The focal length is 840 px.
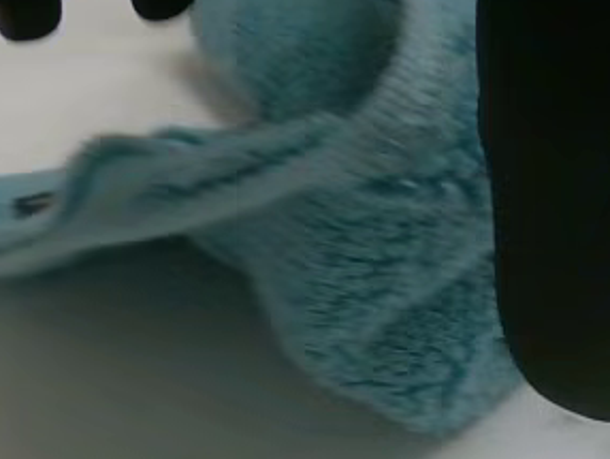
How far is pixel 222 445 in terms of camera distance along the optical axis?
0.963 ft

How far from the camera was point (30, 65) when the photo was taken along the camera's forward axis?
597 millimetres

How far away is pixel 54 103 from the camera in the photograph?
20.95 inches

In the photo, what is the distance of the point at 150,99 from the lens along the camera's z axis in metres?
0.55

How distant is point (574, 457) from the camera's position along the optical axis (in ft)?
1.00

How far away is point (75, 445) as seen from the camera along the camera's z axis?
28.5cm

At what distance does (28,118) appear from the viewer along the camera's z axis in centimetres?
50.9

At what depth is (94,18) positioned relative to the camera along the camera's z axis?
2.326ft

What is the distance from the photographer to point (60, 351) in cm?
32.9
